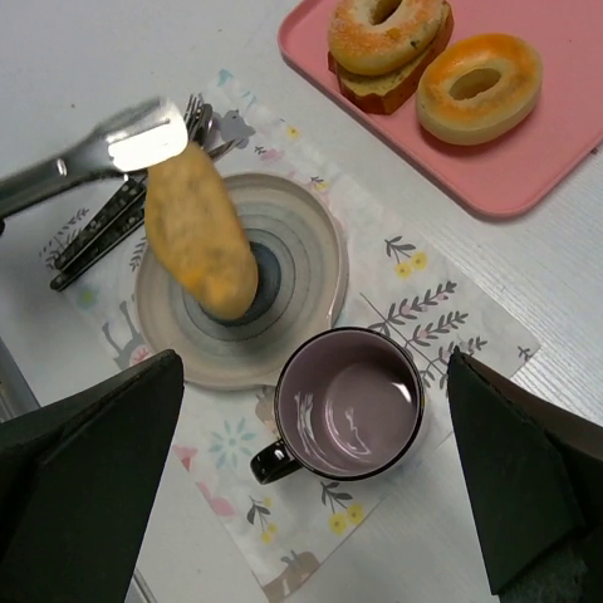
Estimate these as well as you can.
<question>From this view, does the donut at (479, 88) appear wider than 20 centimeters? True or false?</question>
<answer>False</answer>
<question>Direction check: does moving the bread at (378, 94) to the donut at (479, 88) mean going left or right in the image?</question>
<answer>Right</answer>
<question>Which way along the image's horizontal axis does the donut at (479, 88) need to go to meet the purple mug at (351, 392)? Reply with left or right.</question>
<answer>Left</answer>
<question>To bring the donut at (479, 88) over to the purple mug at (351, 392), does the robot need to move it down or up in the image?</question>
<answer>Down</answer>
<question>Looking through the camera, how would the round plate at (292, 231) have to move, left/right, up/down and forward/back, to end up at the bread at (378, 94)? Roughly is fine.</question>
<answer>7 centimeters right, 11 centimeters up, 1 centimeter back</answer>
